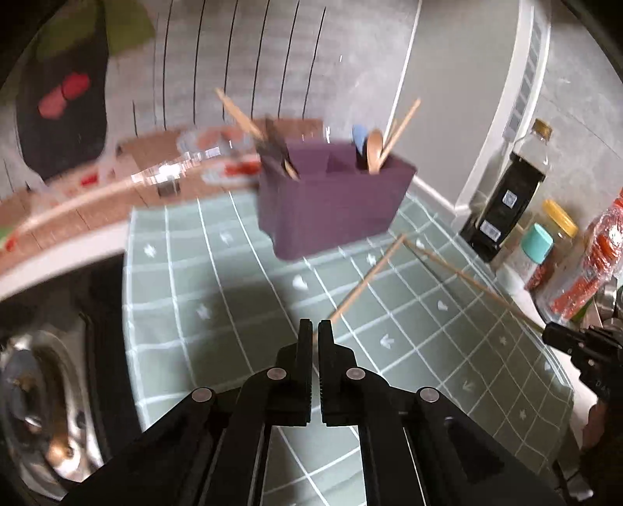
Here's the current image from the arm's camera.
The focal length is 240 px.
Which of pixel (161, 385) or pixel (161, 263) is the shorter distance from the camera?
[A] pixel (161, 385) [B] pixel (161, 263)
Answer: A
